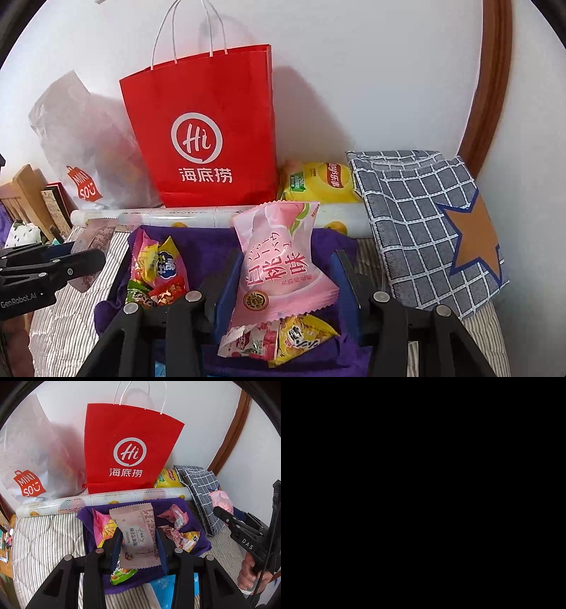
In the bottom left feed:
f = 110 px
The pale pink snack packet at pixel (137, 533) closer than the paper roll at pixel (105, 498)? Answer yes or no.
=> yes
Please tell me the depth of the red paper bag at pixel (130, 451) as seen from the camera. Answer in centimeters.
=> roughly 24.4 cm
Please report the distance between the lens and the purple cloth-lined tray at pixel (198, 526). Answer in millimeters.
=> roughly 303 mm
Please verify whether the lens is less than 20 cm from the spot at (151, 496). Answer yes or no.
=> no
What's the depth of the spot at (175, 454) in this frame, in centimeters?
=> roughly 43.0 cm
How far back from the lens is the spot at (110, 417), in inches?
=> roughly 6.4 in
